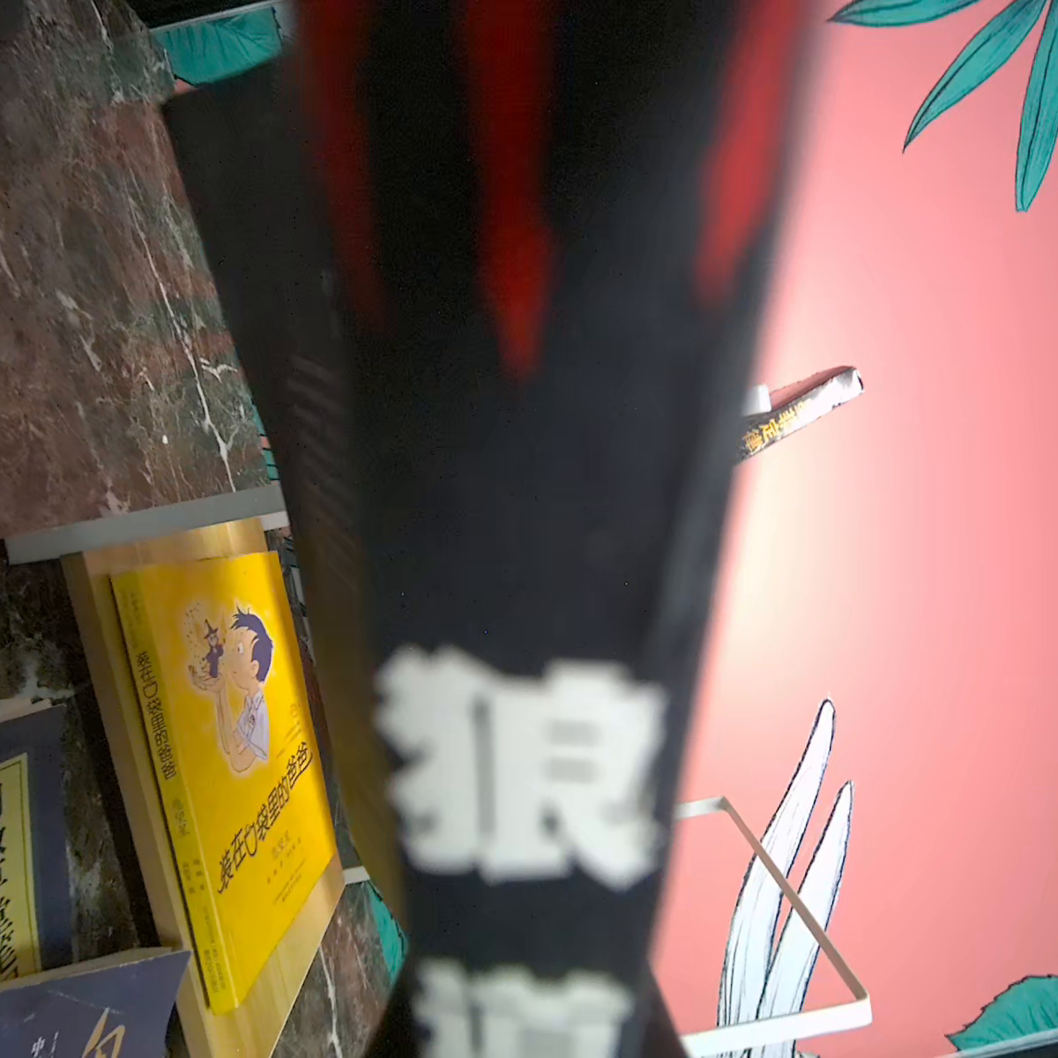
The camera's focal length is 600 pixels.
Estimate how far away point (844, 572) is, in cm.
65.0
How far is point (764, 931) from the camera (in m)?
0.67
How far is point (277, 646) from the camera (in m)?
0.41
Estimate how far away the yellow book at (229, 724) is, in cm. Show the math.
Physical size ≈ 20.7 cm
Opposite edges: (193, 561), (278, 942)
Size in the image = √((278 − 193)² + (942 − 561)²) = 390 px
Depth = focal length × physical size ÷ size in the image = 600 × 20.7 ÷ 390 = 31.8 cm
